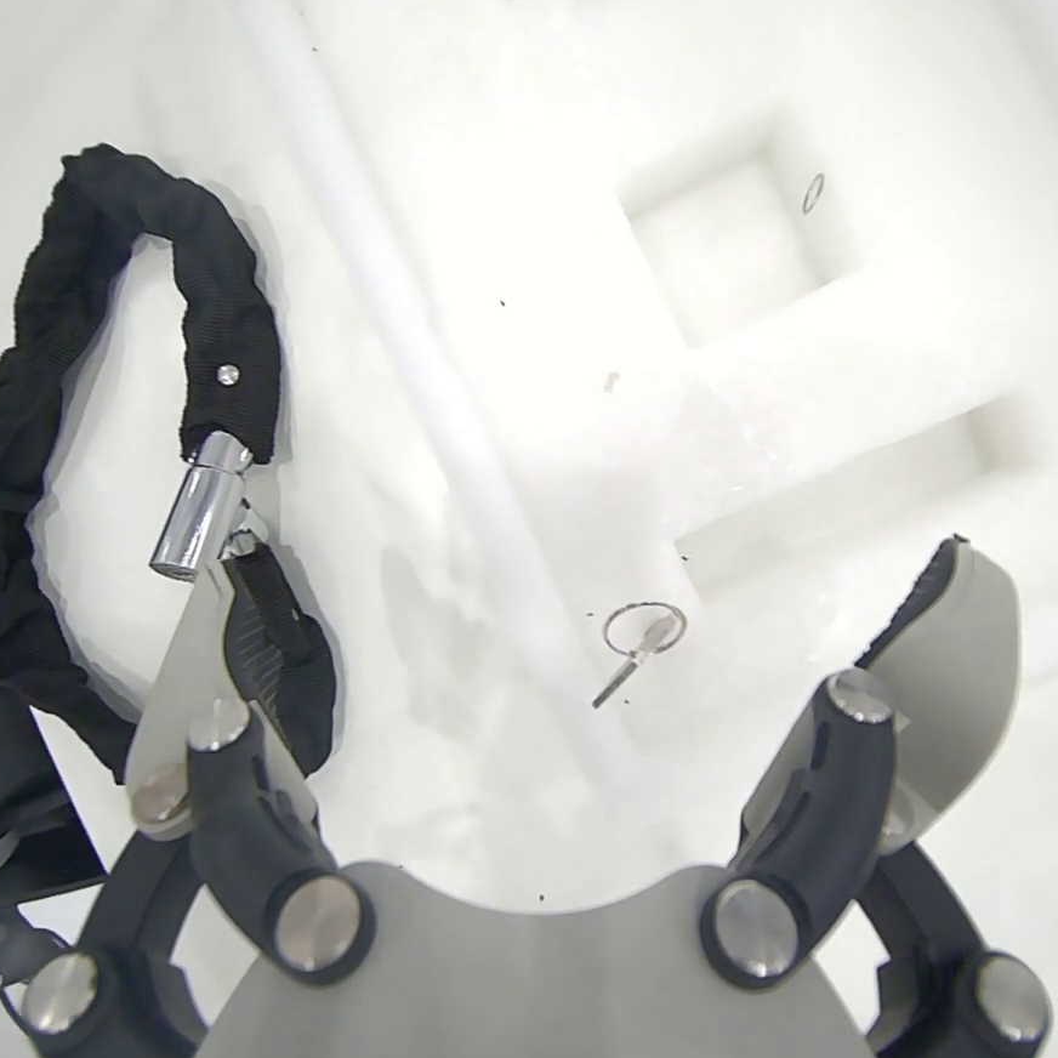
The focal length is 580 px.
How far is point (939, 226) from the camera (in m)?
0.153
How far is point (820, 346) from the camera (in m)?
0.157
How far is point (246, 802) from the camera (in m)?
0.070
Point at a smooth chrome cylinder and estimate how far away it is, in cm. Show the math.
Pixel: (194, 507)
Opposite edges: (179, 580), (236, 439)
Span in the image = √((236 - 179)² + (580 - 439)²) = 152 px
Physical span ≈ 4.9 cm
Depth = focal length × physical span / span in the image = 580 × 4.9 / 152 = 18.7 cm
